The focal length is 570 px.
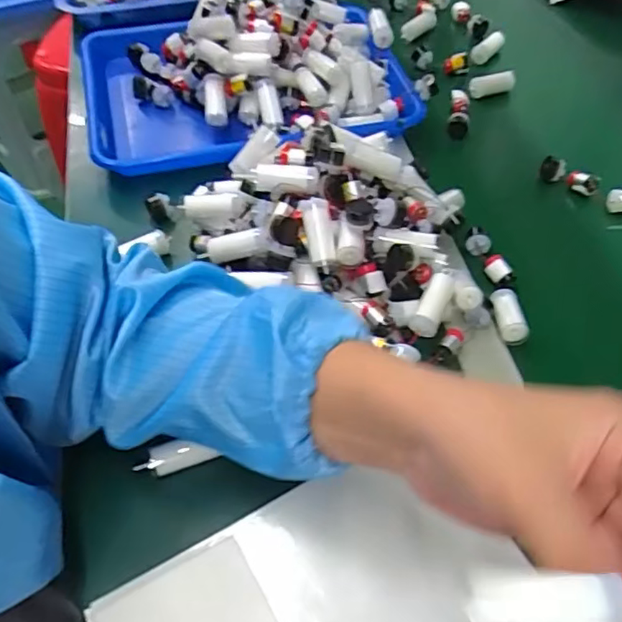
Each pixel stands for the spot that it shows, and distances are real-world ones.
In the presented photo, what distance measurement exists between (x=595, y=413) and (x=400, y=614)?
0.593 ft

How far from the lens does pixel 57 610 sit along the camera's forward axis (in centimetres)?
30.5

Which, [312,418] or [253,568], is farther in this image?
[253,568]

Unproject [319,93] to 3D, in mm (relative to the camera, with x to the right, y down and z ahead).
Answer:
(10, -222, 621)

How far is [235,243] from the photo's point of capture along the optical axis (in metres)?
0.475

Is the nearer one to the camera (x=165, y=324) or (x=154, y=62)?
(x=165, y=324)

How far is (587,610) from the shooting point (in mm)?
161

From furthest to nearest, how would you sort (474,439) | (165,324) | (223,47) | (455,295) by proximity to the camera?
(223,47) > (455,295) > (165,324) > (474,439)

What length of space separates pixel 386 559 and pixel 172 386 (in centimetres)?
16.9

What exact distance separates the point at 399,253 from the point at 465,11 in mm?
527

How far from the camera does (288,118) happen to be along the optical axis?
2.064 ft

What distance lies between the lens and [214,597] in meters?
0.332

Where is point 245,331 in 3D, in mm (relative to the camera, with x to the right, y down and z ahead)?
(-33, 11, 301)

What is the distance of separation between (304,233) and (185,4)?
0.444 meters

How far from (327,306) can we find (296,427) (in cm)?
6.8

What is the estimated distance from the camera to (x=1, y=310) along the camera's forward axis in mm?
283

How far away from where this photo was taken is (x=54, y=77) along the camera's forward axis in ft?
4.414

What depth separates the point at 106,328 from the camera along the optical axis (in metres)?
0.330

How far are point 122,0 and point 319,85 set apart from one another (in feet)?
0.999

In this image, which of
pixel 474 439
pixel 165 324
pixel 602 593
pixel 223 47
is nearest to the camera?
pixel 602 593

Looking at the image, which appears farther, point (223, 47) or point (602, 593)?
point (223, 47)

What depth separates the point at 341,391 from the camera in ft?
0.901

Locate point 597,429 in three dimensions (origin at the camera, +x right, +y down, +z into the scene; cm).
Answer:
(11.5, 4.8, 22.0)
